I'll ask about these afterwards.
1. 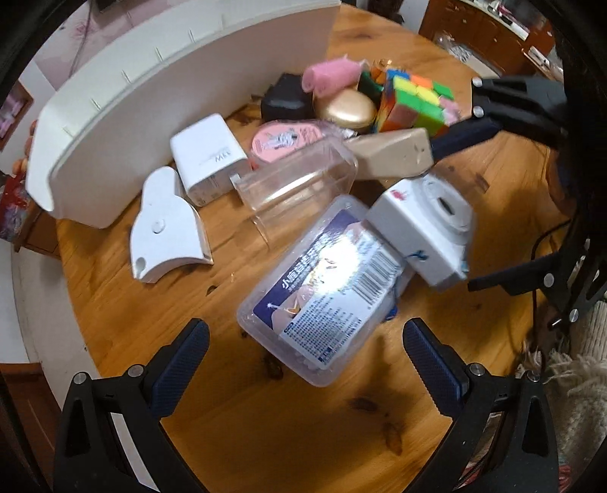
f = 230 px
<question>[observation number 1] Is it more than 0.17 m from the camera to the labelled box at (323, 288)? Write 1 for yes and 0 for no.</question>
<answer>0</answer>
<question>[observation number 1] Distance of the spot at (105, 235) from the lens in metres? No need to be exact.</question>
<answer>The spot at (105, 235) sits 0.16 m from the camera.</answer>
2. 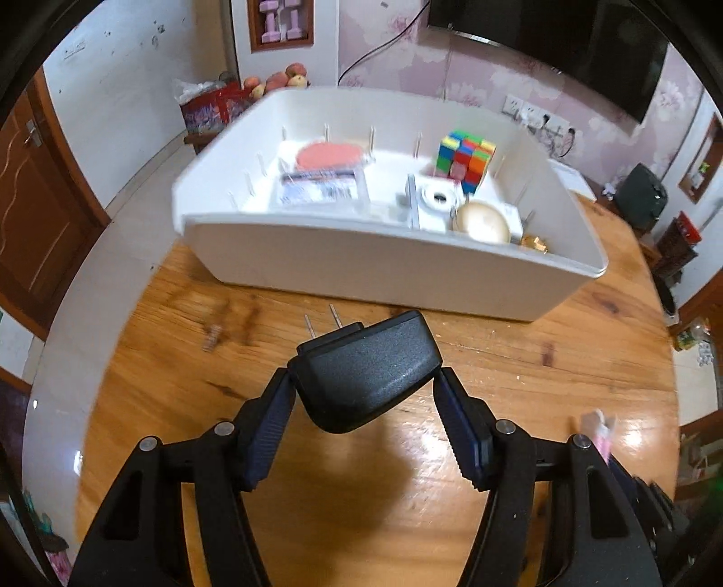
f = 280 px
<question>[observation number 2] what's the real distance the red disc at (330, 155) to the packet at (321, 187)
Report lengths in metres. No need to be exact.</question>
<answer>The vector from the red disc at (330, 155) to the packet at (321, 187) has a length of 0.05 m.</answer>
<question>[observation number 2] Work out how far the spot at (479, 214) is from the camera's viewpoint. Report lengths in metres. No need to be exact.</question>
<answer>Relative to the camera, the spot at (479, 214) sits at a depth of 0.21 m.</answer>
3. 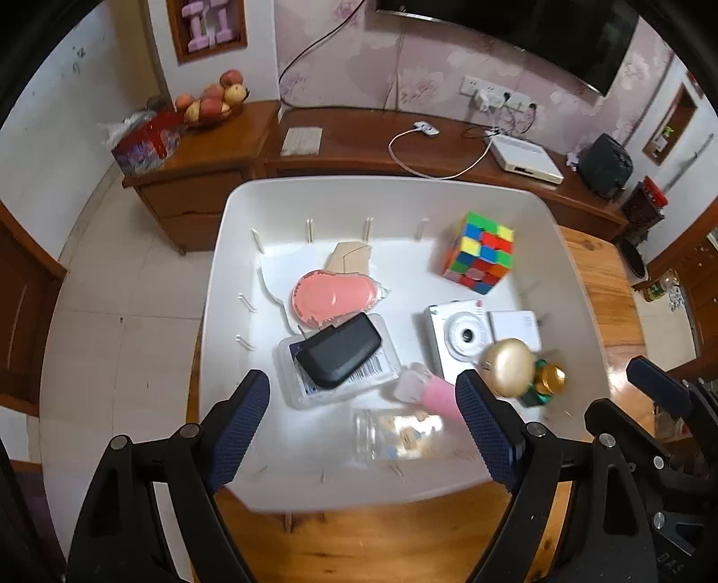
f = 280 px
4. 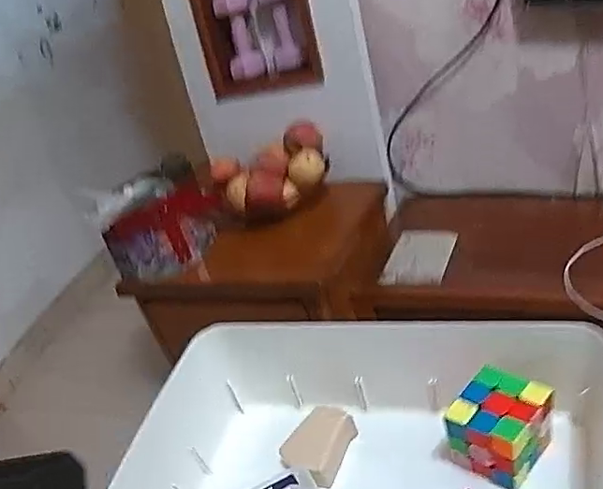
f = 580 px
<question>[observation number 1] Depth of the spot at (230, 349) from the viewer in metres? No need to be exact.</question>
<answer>Relative to the camera, the spot at (230, 349) sits at a depth of 0.15 m.</answer>
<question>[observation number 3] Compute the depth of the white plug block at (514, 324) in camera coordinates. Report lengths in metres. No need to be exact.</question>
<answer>Relative to the camera, the white plug block at (514, 324) sits at a depth of 0.24 m.</answer>
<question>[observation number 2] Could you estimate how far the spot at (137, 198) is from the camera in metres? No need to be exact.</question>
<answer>The estimated depth of the spot at (137, 198) from the camera is 1.29 m.</answer>
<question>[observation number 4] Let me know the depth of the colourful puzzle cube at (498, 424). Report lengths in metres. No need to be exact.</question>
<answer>Along the camera's viewing axis, the colourful puzzle cube at (498, 424) is 0.33 m out.</answer>
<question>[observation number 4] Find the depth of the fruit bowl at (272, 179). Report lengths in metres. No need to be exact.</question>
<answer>The distance between the lens and the fruit bowl at (272, 179) is 1.16 m.</answer>
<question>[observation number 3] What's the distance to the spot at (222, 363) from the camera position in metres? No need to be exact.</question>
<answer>The depth at the spot at (222, 363) is 0.17 m.</answer>
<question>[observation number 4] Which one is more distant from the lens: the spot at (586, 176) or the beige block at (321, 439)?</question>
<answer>Between the spot at (586, 176) and the beige block at (321, 439), the greater distance from the camera belongs to the spot at (586, 176).</answer>
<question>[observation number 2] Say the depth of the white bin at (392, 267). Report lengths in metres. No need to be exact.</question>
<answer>The white bin at (392, 267) lies at roughly 0.16 m from the camera.</answer>
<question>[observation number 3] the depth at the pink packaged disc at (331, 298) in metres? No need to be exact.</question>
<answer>The distance between the lens and the pink packaged disc at (331, 298) is 0.22 m.</answer>
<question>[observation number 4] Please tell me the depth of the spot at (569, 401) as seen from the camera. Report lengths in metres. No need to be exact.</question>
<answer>The spot at (569, 401) is at a depth of 0.37 m.</answer>
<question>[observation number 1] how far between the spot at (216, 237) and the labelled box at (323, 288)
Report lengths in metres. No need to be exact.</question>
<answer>A straight line from the spot at (216, 237) to the labelled box at (323, 288) would be 0.09 m long.</answer>
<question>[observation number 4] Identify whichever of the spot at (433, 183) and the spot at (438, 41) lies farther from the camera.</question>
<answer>Of the spot at (433, 183) and the spot at (438, 41), the one with the larger depth is the spot at (433, 183).</answer>
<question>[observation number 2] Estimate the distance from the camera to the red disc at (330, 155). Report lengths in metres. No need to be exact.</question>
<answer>The red disc at (330, 155) is at a depth of 0.25 m.</answer>
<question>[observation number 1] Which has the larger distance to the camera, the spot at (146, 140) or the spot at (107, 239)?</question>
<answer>For the spot at (146, 140) versus the spot at (107, 239), the deeper object is the spot at (107, 239).</answer>
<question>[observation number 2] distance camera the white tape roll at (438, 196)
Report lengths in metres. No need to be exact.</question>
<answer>From where the picture was taken, the white tape roll at (438, 196) is about 0.24 m away.</answer>
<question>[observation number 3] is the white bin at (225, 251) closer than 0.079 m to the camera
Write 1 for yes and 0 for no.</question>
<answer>0</answer>
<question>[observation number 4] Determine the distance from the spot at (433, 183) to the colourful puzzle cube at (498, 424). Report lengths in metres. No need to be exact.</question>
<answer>The actual distance between the spot at (433, 183) and the colourful puzzle cube at (498, 424) is close to 1.09 m.</answer>
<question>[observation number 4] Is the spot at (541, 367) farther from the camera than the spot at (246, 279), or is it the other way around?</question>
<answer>Of the spot at (541, 367) and the spot at (246, 279), the one farther from the camera is the spot at (246, 279).</answer>
